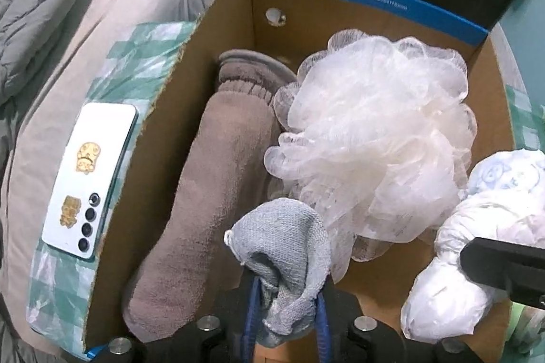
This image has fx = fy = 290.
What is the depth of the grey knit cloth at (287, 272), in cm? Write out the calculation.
True size ≈ 5.3 cm
Opposite edges: (264, 203), (307, 332)
Size in the image = sqrt((307 - 264)^2 + (332 - 203)^2) = 136 px
Depth = focal length * true size / size in the image = 290 * 5.3 / 136 = 11.3 cm
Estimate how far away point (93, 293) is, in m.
0.119
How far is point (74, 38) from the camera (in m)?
0.613
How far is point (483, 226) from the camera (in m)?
0.093
